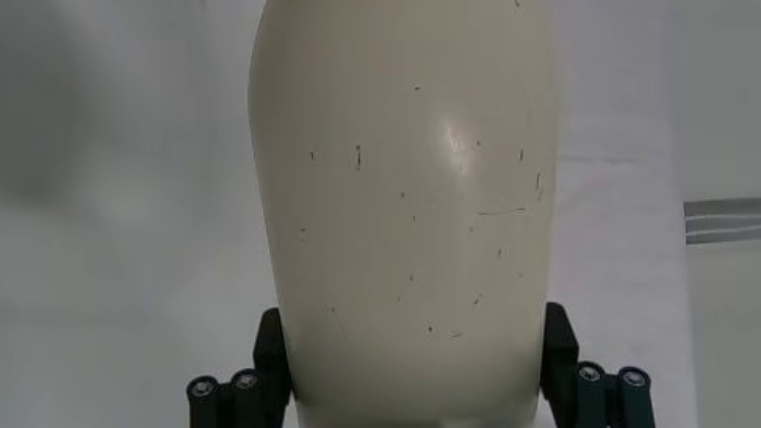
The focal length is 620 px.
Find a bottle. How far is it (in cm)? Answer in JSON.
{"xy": [404, 93], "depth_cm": 11.2}
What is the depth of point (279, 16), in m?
0.118
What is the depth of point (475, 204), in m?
0.121
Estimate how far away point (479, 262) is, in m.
0.127
